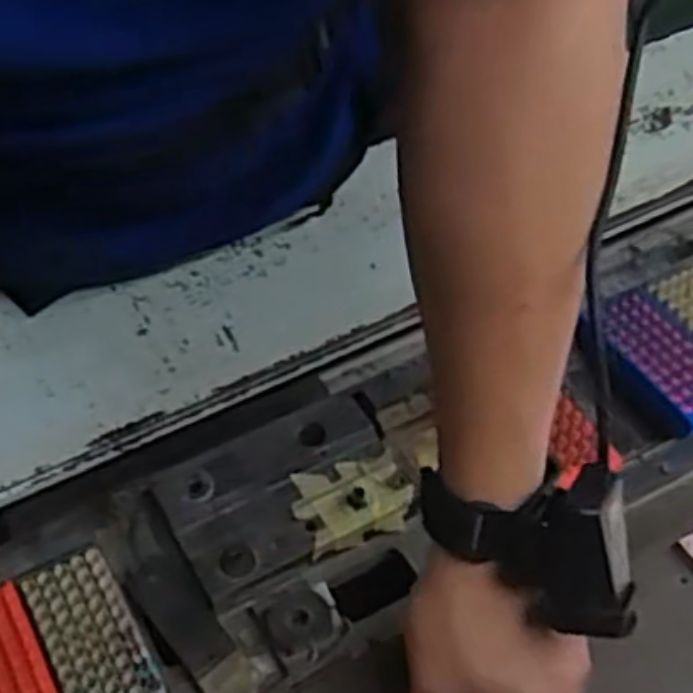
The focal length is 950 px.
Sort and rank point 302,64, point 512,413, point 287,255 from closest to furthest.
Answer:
point 512,413 → point 302,64 → point 287,255

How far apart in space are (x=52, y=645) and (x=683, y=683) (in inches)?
13.87

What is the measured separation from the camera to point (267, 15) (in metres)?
0.417

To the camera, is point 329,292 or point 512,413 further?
point 329,292

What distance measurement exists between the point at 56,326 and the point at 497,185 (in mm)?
352

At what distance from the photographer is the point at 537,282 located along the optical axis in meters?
0.389

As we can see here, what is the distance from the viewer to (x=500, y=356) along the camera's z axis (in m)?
0.402

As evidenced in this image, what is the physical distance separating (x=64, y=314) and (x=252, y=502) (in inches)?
6.94

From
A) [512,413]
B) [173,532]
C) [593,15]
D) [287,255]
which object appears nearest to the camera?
[593,15]

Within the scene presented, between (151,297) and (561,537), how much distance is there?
0.345 m

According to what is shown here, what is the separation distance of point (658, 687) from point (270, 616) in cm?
21.8

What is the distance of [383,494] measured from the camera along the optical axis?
60.0cm

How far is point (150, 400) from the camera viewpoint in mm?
589

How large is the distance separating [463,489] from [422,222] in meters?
0.119

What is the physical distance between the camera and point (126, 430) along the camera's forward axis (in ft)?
1.883

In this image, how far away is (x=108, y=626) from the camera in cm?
53.1

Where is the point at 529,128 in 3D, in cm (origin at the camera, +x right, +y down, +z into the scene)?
(6.8, -8.1, 36.5)

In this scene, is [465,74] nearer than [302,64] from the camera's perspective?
Yes

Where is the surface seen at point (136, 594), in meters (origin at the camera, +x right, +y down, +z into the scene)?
(-0.128, 0.152, 0.570)

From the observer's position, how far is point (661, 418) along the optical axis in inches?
25.97

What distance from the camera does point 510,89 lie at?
0.361 metres

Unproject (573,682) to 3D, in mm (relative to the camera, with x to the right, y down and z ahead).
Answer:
(109, 162, 463)

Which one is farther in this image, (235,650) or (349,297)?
(349,297)
